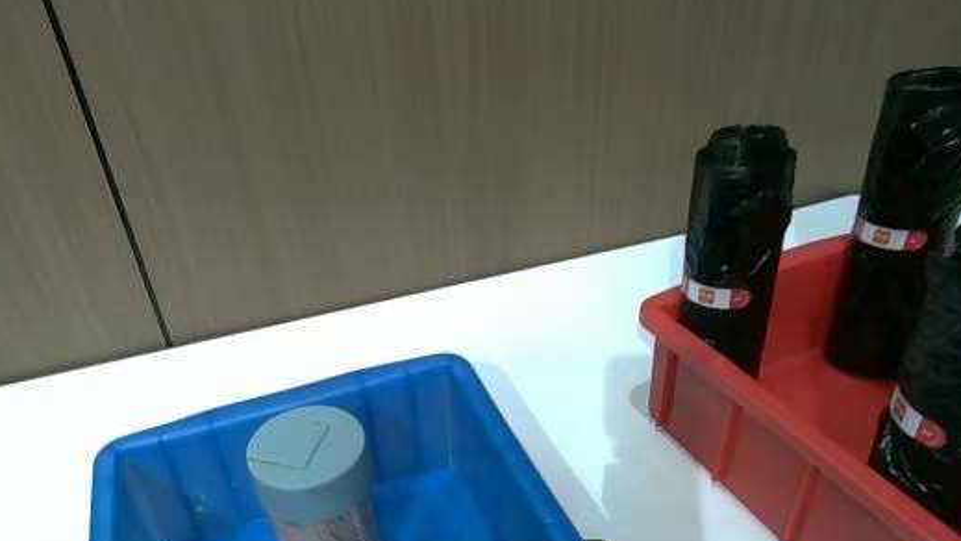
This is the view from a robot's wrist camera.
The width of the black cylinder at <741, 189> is 4.0 centimeters.
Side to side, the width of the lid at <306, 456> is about 4.6 centimeters.
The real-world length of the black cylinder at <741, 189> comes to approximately 10.6 centimeters.
